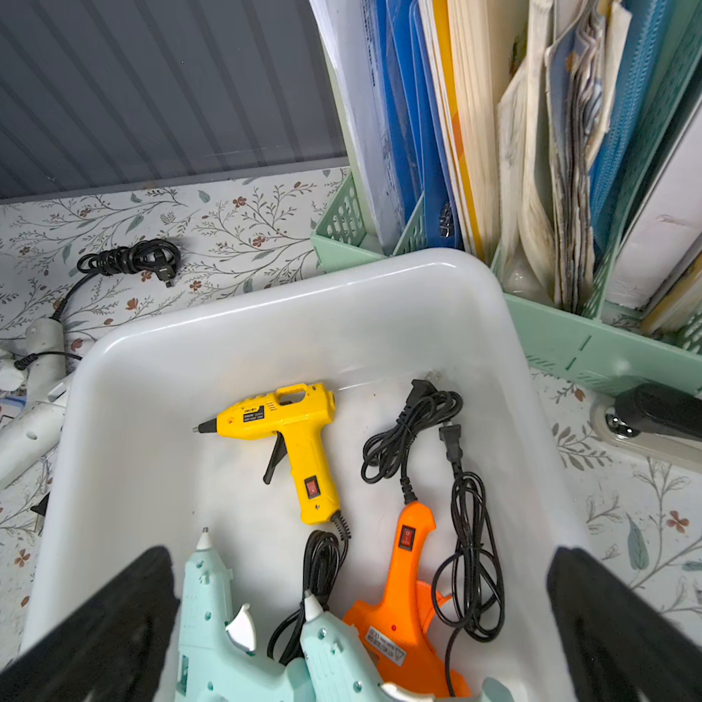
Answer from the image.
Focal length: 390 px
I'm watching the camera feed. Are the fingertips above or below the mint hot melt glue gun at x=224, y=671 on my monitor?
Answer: above
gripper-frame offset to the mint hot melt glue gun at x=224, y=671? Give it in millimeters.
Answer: 98 mm left, 213 mm down and 81 mm forward
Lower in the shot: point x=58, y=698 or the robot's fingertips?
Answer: point x=58, y=698
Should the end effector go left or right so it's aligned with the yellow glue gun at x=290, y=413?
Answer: left
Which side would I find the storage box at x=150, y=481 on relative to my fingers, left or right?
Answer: left
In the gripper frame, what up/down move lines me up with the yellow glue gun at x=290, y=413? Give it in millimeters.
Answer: 117 mm down
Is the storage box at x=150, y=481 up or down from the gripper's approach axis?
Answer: down
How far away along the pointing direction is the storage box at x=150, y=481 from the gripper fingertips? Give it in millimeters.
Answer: approximately 172 mm
